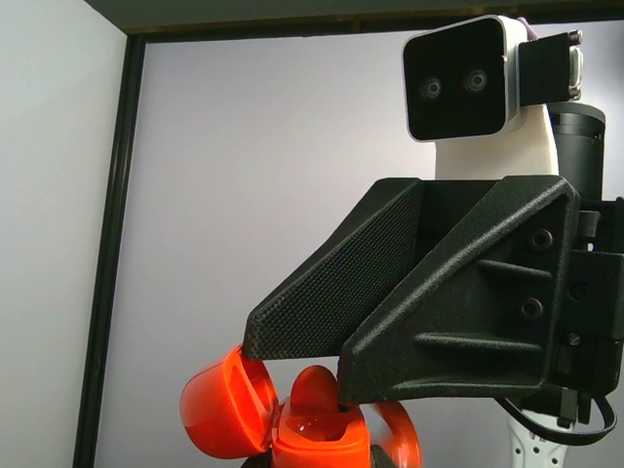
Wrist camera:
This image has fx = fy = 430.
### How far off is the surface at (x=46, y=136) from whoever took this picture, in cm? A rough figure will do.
approximately 74 cm

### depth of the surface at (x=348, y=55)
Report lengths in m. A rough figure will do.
approximately 0.82 m

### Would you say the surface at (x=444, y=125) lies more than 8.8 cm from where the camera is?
yes

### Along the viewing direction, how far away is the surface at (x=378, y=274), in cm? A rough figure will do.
approximately 12 cm

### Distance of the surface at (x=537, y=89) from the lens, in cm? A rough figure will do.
approximately 15 cm

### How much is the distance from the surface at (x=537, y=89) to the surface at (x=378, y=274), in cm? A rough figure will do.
approximately 9 cm

